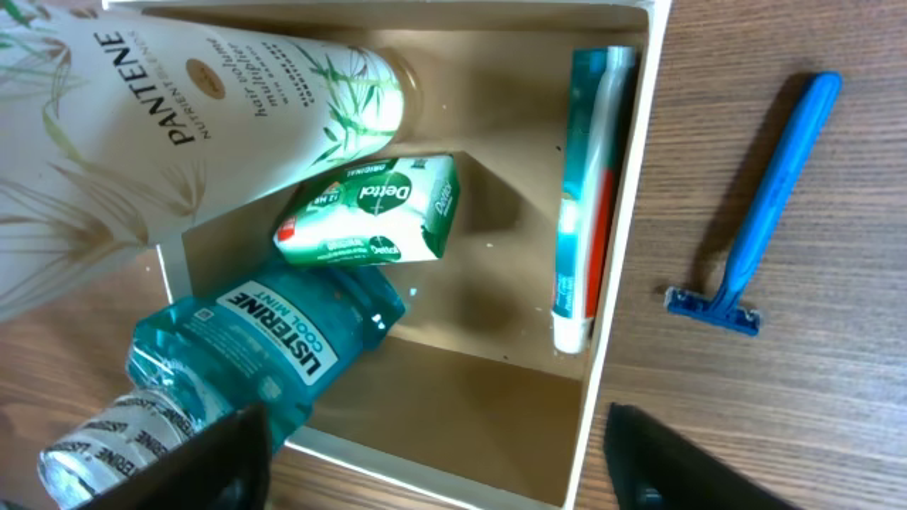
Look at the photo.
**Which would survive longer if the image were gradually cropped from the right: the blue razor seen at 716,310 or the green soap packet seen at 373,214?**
The green soap packet

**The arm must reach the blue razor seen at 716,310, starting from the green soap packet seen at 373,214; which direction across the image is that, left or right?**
Right

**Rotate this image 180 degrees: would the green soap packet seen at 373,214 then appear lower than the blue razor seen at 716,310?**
Yes

